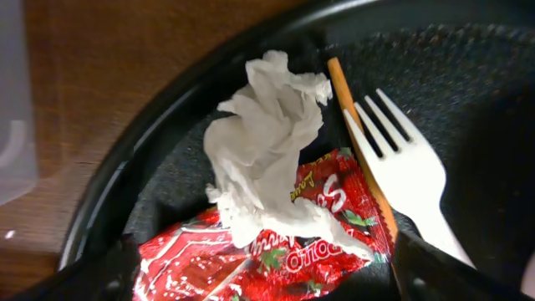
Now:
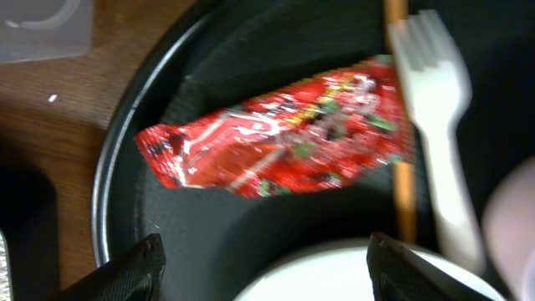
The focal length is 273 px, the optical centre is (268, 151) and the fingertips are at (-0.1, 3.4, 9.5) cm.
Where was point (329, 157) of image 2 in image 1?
[303, 263]
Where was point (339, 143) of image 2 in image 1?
[312, 245]
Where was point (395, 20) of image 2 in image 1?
[348, 106]
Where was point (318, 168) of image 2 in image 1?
[293, 277]
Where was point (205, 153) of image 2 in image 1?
[167, 268]
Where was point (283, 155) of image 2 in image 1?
[252, 266]
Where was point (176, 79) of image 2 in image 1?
[127, 200]
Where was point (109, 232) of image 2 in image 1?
out of view
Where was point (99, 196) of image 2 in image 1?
out of view
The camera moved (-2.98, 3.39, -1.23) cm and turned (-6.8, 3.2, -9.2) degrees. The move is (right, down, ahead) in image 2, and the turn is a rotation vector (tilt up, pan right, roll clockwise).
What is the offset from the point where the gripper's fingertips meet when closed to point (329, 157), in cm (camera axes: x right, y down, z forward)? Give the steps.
Match in image 1: (303, 263)
Lens distortion: small
Corrected for the turn = (303, 263) rotated by (6.8, -3.2, 9.2) degrees = (272, 229)
Parallax in y = 229 − 157 = 72 px
Pixels from centre = 229 − 151 = 78 px
Depth = (focal length × move down − pixels from centre × move ahead) ÷ parallax = (273 × 3.39 − 78 × (-1.23)) ÷ 72 = (925.47 − (-95.94)) ÷ 72 = 1021.41 ÷ 72 = 14.2 cm
Right of the camera = (x − centre x) × depth ÷ focal length = (329 − 268) × 14.2 ÷ 273 = 3.2 cm
Down from the camera = (y − centre y) × depth ÷ focal length = (157 − 151) × 14.2 ÷ 273 = 0.3 cm
From the fingertips = (right, down, depth) − fingertips = (3.2, 0.3, 14.2) − (-0.1, 3.4, 9.5) = (3.3, -3.1, 4.7) cm
Between the fingers? no
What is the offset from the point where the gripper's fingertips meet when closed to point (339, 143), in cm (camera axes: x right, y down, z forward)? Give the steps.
Match in image 1: (312, 245)
Lens distortion: small
Corrected for the turn = (312, 245) rotated by (6.8, -3.2, 9.2) degrees = (283, 214)
Parallax in y = 214 − 143 = 71 px
Pixels from centre = 214 − 151 = 63 px
Depth = (focal length × move down − pixels from centre × move ahead) ÷ parallax = (273 × 3.39 − 63 × (-1.23)) ÷ 71 = (925.47 − (-77.49)) ÷ 71 = 1002.96 ÷ 71 = 14.1 cm
Right of the camera = (x − centre x) × depth ÷ focal length = (339 − 268) × 14.1 ÷ 273 = 3.7 cm
Down from the camera = (y − centre y) × depth ÷ focal length = (143 − 151) × 14.1 ÷ 273 = -0.4 cm
From the fingertips = (right, down, depth) − fingertips = (3.7, -0.4, 14.1) − (-0.1, 3.4, 9.5) = (3.8, -3.8, 4.6) cm
Between the fingers? no
